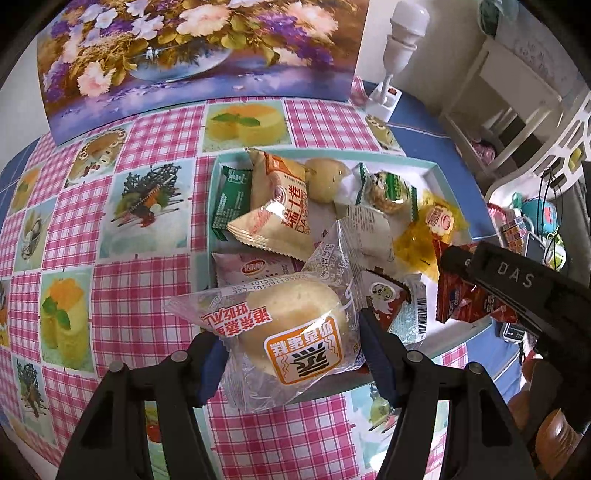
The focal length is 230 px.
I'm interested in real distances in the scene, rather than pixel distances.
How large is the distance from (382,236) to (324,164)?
0.294ft

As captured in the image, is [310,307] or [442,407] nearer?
[310,307]

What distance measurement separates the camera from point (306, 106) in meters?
0.30

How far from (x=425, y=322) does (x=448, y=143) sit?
0.39 metres

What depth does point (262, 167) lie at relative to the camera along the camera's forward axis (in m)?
0.18

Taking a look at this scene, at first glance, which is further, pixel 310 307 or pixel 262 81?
pixel 262 81

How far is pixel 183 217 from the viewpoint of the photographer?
0.21 m

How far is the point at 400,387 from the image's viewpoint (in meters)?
0.06

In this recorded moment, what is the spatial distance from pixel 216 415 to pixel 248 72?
432 mm

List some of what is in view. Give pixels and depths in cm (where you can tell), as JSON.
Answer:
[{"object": "clear-wrapped steamed cake", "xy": [295, 325]}, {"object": "pink checked tablecloth", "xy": [147, 258], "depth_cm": 19.2}, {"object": "flower painting", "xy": [199, 51]}, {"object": "beige roll packet", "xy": [280, 206], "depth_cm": 14.9}, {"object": "white tray", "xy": [437, 171], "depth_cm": 26.1}]

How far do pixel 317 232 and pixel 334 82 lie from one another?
27.6 centimetres

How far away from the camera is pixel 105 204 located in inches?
7.98

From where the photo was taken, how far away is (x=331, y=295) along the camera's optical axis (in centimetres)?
10.0

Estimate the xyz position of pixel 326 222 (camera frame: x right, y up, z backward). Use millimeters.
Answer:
(33, 32, -227)

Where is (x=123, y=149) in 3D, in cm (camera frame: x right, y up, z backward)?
(-24.9, 15.2, -23.4)

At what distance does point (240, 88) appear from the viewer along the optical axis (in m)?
0.28

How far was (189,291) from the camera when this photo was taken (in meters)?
0.19

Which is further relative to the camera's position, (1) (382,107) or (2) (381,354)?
(1) (382,107)
